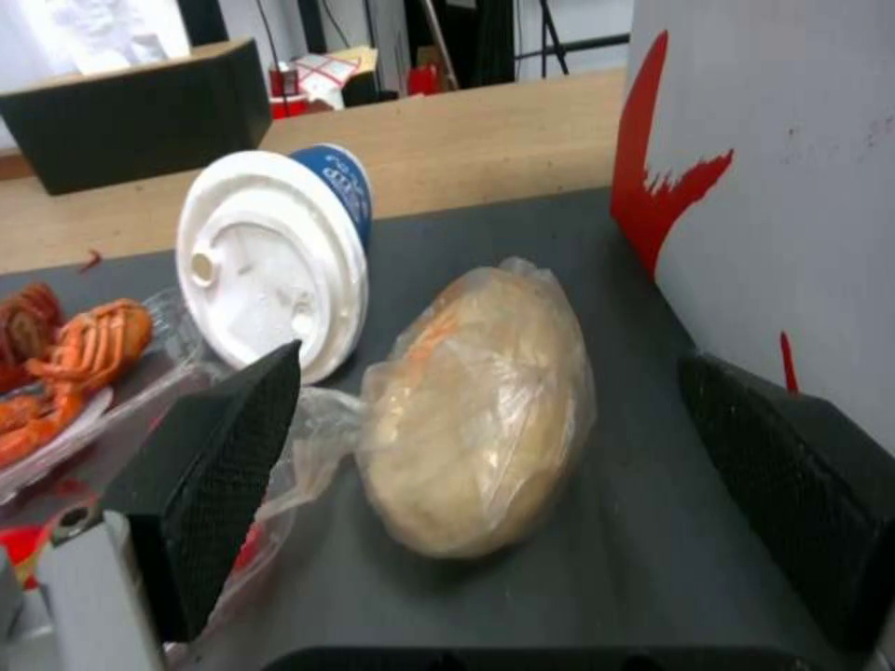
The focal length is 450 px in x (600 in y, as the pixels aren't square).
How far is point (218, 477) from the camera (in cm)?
8.1
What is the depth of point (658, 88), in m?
0.20
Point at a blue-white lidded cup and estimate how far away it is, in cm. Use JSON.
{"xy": [280, 253], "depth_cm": 20.0}
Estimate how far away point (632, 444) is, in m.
0.19
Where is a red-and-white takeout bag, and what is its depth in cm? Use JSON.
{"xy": [774, 186], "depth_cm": 13.4}
